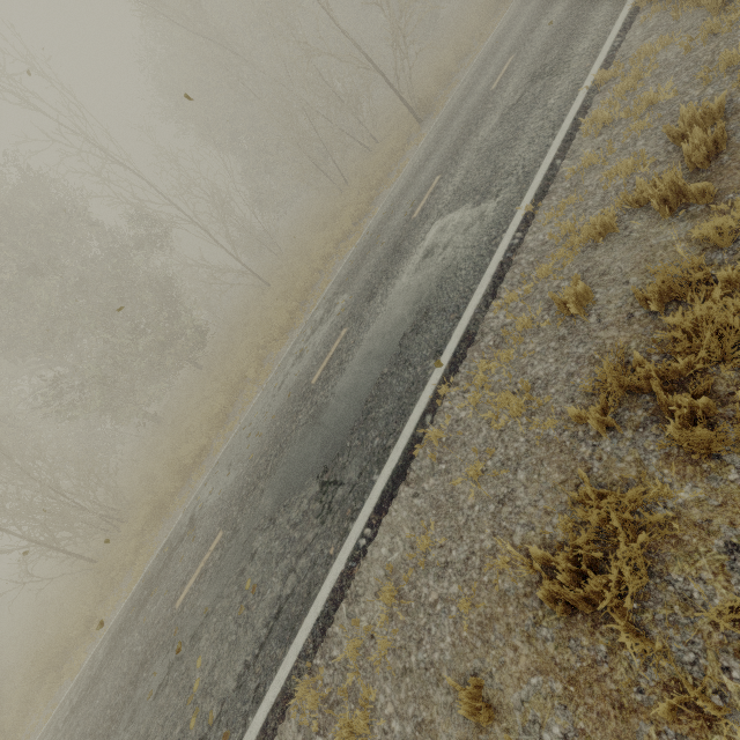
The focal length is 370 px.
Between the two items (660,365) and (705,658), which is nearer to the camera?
(705,658)

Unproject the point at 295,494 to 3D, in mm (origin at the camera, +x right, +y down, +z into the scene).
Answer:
(-1247, 2079, 6188)

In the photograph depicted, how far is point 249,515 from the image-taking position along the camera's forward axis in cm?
694

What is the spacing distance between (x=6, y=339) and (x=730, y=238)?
21.8 metres

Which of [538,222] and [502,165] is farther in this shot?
[502,165]

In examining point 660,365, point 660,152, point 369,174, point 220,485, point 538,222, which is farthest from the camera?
point 369,174

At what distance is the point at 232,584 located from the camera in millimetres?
6020

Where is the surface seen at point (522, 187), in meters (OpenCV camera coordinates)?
(2.67, -3.20, 6.50)

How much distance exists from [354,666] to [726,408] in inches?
163

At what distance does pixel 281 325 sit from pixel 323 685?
11.4 metres

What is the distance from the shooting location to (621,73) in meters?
6.21

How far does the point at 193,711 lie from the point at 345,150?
21639 mm

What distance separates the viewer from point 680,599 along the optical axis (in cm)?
241

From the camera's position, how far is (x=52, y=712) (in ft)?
30.6

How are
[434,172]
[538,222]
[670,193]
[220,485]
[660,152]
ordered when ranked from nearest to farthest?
[670,193], [660,152], [538,222], [220,485], [434,172]

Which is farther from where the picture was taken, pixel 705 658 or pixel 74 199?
pixel 74 199

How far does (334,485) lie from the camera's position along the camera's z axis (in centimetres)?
557

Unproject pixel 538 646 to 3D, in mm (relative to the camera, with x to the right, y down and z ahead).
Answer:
(1281, 2108, 2816)

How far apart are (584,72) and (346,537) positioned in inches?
373

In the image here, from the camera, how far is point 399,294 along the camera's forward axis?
7.55 meters

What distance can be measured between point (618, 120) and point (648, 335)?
4442 mm

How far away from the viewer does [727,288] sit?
3.19 meters

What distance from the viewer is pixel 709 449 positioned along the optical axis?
267cm
